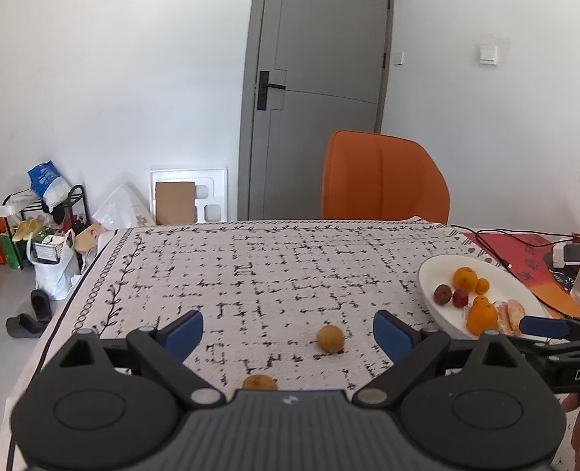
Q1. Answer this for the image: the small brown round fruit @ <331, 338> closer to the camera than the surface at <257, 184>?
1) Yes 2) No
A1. 1)

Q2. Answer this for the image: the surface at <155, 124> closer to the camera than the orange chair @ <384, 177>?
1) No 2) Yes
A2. 1)

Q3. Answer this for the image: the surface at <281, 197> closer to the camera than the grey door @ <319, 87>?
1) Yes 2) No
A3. 2)

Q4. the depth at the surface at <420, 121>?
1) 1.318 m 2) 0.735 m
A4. 1)

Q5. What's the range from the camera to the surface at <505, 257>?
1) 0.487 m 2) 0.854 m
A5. 1)

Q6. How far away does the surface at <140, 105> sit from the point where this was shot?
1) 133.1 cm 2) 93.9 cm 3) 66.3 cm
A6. 1)

